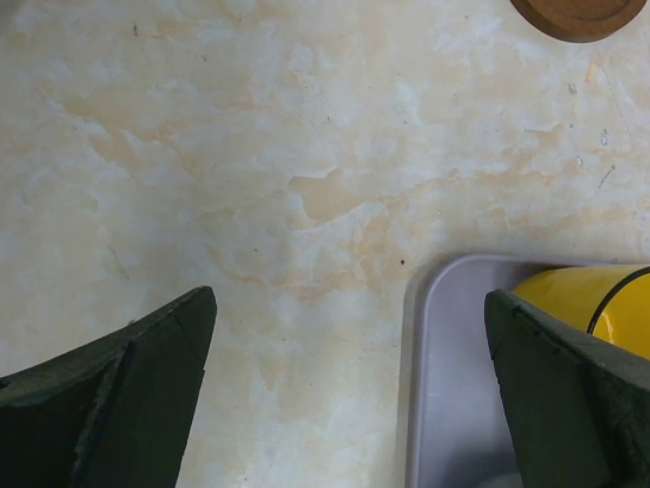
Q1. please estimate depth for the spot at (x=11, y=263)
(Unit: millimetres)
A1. 237 mm

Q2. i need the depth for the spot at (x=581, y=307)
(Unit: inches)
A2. 7.9 in

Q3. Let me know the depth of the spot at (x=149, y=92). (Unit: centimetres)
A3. 25.2 cm

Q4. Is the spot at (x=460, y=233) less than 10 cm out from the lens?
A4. No

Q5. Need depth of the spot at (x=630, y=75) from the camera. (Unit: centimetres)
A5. 29.8 cm

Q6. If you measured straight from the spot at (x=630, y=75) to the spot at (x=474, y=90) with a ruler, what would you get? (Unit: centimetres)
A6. 11.5 cm

